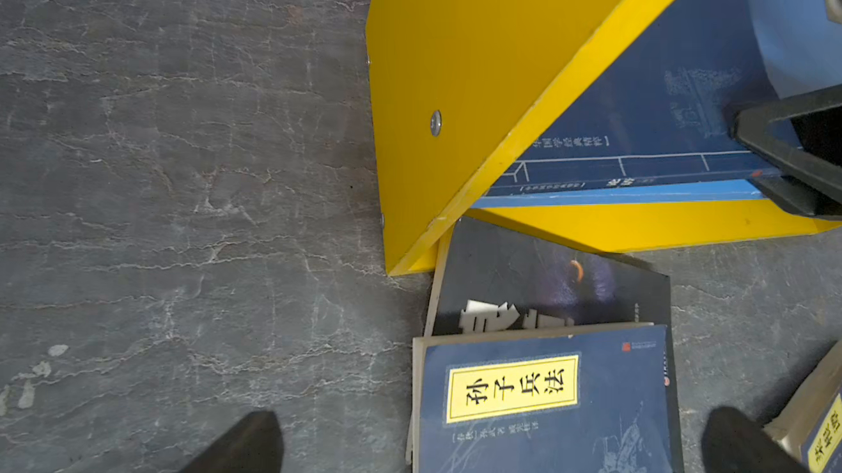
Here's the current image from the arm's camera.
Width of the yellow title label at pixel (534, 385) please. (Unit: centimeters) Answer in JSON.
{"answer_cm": 3.1}
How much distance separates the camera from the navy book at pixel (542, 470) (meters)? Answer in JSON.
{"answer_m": 0.275}
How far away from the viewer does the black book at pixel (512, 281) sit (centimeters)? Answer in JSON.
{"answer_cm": 31.1}
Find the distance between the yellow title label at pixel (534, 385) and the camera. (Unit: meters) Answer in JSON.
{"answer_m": 0.279}
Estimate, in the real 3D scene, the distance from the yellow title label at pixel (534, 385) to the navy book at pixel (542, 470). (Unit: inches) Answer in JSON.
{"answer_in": 2.0}
